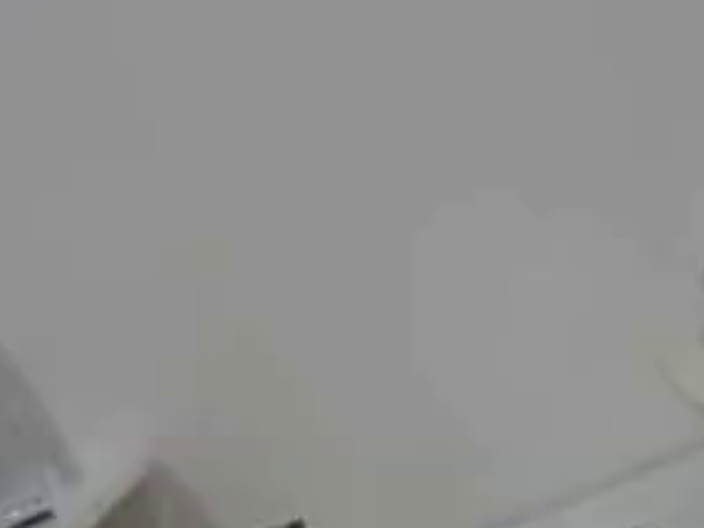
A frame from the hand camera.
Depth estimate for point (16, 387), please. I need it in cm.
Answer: 82.5 centimetres
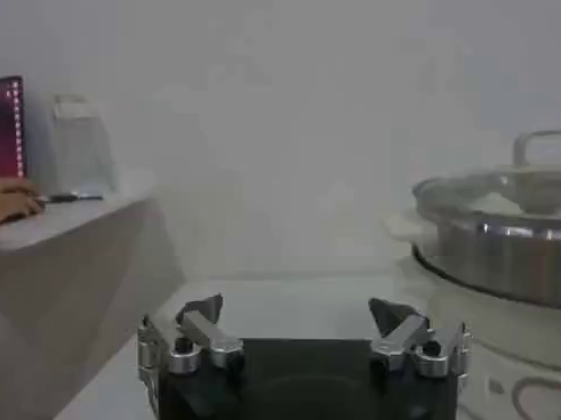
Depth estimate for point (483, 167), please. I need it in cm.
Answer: 70.2 centimetres
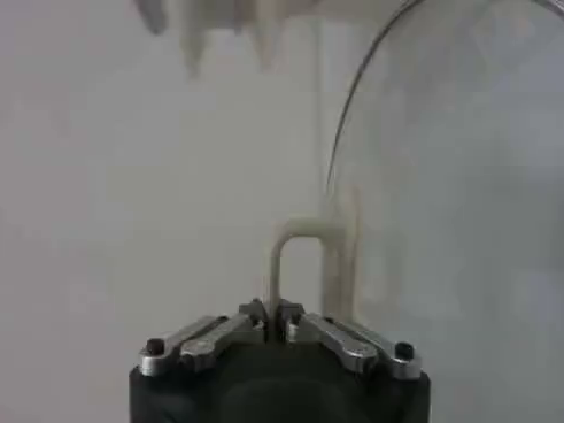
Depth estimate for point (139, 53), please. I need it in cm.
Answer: 51.7 centimetres
